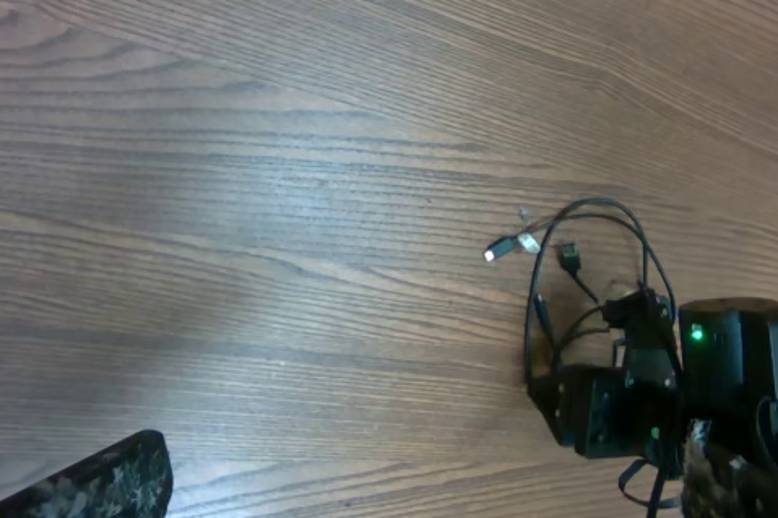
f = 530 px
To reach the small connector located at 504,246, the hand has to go right.
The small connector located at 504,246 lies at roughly forty-eight centimetres from the camera.
